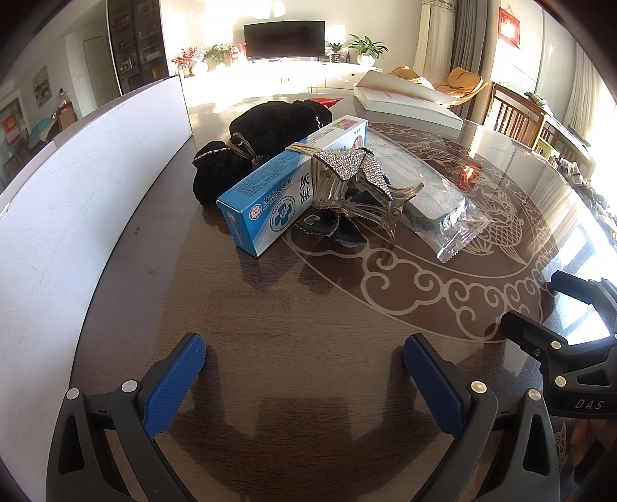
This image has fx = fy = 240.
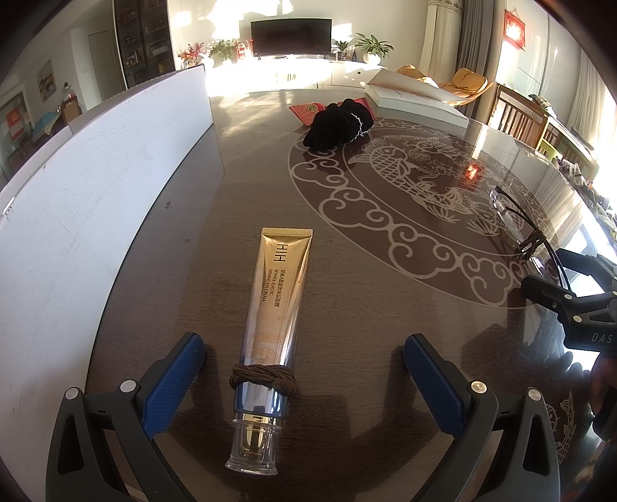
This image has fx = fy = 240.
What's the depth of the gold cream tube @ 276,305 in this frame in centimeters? approx. 11.6 centimeters
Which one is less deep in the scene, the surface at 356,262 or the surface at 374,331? the surface at 374,331
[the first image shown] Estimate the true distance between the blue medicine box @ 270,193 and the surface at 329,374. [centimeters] approx. 10.0 centimeters
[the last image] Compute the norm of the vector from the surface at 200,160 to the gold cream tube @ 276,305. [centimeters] approx. 20.4 centimeters
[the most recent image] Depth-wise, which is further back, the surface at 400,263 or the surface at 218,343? the surface at 400,263
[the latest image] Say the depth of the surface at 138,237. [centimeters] approx. 16.1 centimeters
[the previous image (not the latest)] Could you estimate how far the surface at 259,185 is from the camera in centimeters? approx. 12.5 centimeters
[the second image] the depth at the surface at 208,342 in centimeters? approx. 11.5 centimeters
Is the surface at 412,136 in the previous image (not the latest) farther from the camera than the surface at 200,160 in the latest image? yes
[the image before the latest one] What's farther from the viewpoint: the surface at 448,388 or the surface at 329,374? the surface at 329,374
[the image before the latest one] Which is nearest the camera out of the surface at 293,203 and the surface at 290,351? the surface at 290,351
